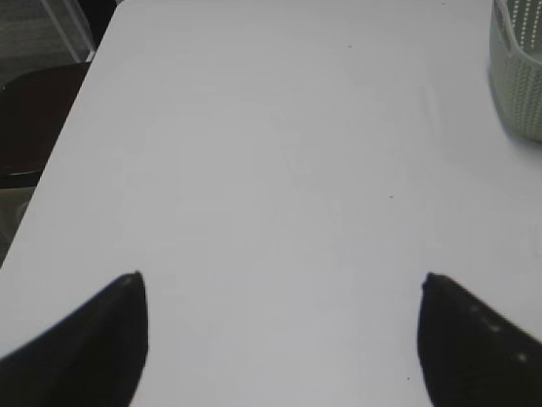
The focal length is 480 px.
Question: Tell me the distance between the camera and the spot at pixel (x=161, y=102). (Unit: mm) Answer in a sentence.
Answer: In this image, the depth of the spot at pixel (x=161, y=102) is roughly 508 mm.

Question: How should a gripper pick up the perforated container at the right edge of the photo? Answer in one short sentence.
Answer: Pinch its rim gently, with one finger inside and one outside, and lift it straight up.

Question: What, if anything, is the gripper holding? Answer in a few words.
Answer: Nothing; it's empty

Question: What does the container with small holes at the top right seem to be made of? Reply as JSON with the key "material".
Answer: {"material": "plastic"}

